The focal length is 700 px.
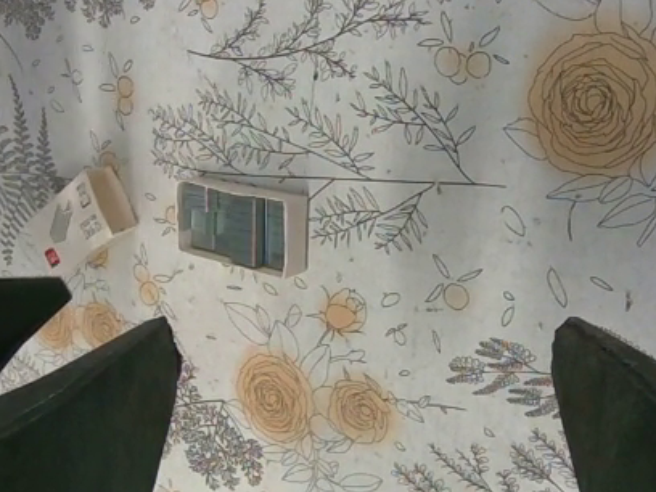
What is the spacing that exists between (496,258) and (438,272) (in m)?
0.02

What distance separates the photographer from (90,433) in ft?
0.35

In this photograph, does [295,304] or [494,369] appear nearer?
[494,369]

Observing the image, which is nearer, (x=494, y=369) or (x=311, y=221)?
(x=494, y=369)

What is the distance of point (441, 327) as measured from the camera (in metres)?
0.24

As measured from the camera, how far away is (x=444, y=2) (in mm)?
216

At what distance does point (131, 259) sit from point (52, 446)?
23.8 cm

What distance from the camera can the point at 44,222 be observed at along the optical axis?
0.33m

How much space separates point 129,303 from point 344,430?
123mm

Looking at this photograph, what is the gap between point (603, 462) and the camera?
11.5 centimetres

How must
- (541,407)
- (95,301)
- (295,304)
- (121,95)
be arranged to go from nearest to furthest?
(541,407), (295,304), (121,95), (95,301)

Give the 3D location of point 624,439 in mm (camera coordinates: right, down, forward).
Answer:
(46, 30, 104)

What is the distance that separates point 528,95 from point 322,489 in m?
0.18

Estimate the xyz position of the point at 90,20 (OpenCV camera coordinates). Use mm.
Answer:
(-102, -98, 306)

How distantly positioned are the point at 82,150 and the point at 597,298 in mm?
236

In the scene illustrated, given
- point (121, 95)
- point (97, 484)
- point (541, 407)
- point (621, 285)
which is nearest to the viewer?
point (97, 484)

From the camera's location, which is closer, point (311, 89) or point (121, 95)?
point (311, 89)

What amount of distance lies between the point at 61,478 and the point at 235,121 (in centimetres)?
19.4

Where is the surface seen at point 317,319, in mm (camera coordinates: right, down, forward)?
(-4, 28, 270)

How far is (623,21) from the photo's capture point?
0.19 metres

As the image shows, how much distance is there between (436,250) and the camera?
23.5 centimetres

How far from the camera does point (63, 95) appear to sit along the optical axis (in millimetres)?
327

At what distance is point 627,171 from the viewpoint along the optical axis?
195 millimetres
